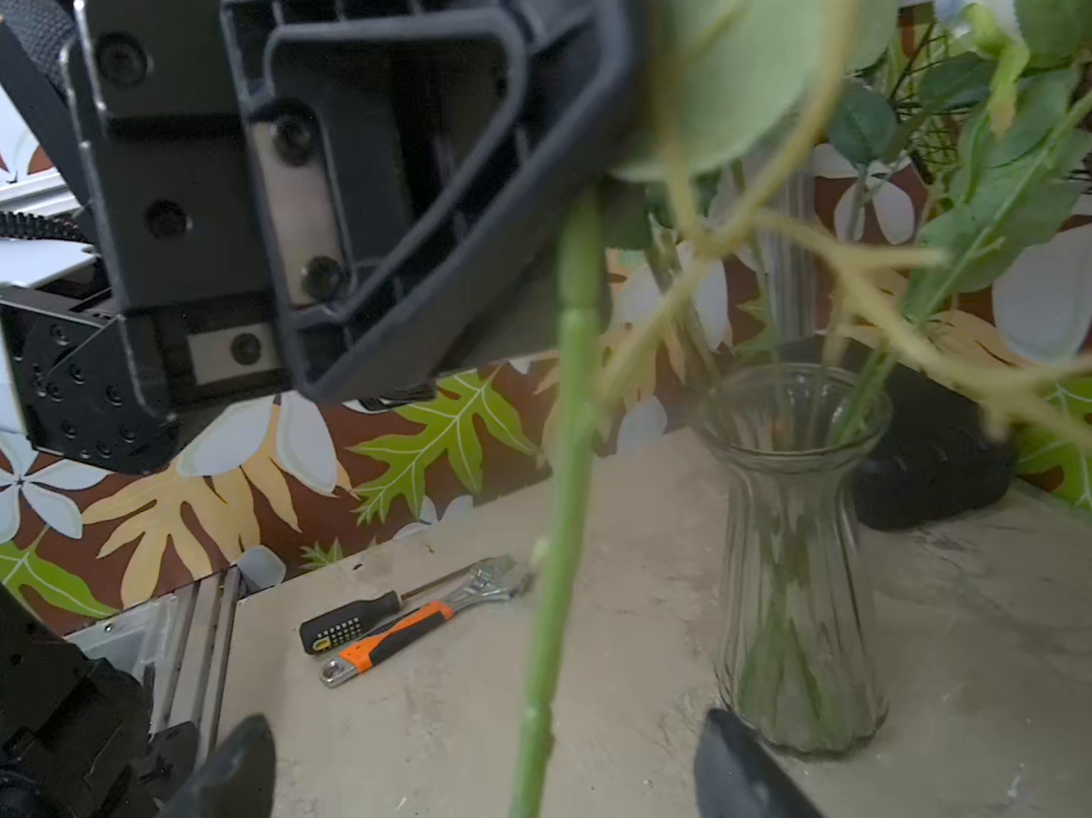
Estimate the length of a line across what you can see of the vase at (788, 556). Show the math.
True size ≈ 22.8 cm
Edge pixels: (786, 749), (791, 363)
Size in pixels = √((791 − 786)² + (749 − 363)²) = 386 px
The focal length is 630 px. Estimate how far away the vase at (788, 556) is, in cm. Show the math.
Distance from the camera = focal length × true size ÷ size in pixels = 630 × 22.8 ÷ 386 = 37.2 cm
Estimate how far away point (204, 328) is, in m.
0.12
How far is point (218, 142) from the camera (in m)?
0.11
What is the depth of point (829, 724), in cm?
38.0
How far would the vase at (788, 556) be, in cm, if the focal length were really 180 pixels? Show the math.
Distance from the camera = focal length × true size ÷ size in pixels = 180 × 22.8 ÷ 386 = 10.6 cm
